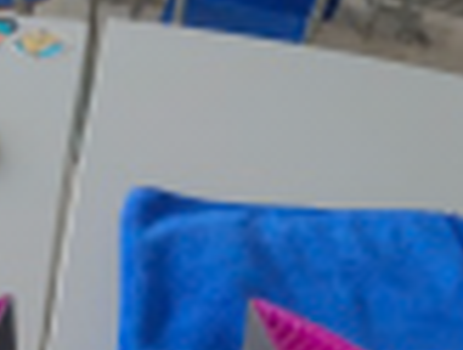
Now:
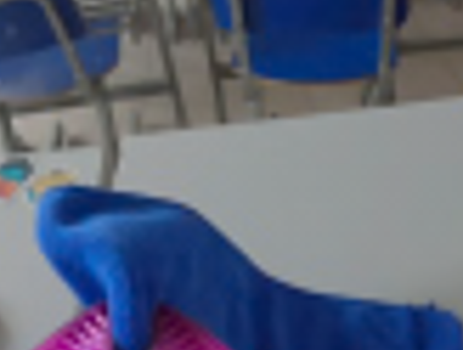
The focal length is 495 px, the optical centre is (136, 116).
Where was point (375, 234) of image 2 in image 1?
[324, 127]
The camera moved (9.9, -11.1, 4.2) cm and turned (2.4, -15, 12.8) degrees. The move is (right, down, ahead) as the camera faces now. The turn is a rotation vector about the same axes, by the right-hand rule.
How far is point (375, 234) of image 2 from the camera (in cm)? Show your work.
Match in image 1: (324, 127)
Lens distortion: too large to triangulate
Estimated depth ≈ 33.1 cm
